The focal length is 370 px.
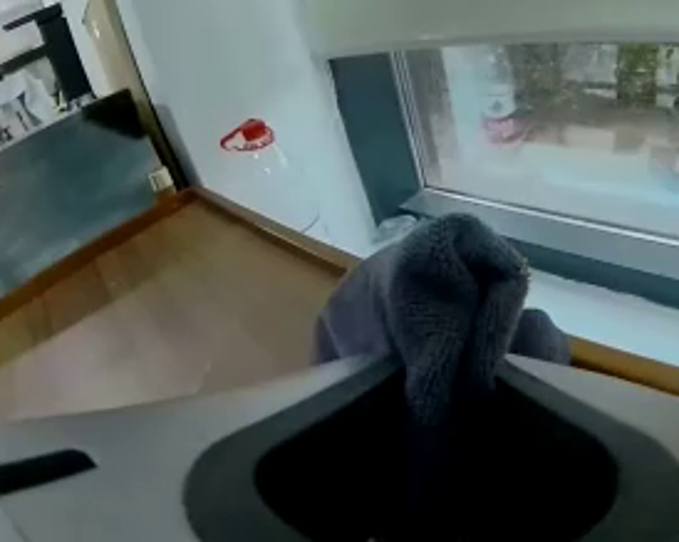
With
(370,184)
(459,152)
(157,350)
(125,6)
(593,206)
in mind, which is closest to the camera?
(157,350)

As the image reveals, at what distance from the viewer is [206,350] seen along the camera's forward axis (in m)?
0.244

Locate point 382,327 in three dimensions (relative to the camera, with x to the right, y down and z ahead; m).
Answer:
(0.011, 0.015, 0.103)

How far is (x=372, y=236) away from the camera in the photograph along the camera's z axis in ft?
2.321

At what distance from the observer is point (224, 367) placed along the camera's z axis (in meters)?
0.228

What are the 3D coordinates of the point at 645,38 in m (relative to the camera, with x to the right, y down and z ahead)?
(0.212, -0.160, 0.169)

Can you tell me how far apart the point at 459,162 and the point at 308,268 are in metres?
0.604

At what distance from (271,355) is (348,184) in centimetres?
47.0

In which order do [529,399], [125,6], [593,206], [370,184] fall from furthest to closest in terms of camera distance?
[370,184]
[593,206]
[125,6]
[529,399]

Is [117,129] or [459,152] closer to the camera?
[117,129]

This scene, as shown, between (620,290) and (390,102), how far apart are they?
484mm

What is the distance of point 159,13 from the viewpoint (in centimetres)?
38.5

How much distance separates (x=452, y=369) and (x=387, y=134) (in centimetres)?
59.9

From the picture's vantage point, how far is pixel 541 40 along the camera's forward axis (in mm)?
234

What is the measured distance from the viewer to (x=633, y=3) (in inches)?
6.34

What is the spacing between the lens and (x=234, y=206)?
0.365m

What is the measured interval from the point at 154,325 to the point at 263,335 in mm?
96

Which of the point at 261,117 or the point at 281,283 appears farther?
the point at 261,117

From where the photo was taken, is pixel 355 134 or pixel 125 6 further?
pixel 355 134

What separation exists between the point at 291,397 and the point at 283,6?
0.552 meters

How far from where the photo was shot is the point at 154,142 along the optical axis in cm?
51.5

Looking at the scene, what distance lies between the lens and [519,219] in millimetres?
554

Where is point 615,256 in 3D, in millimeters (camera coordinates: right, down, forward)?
(370, -3, 420)
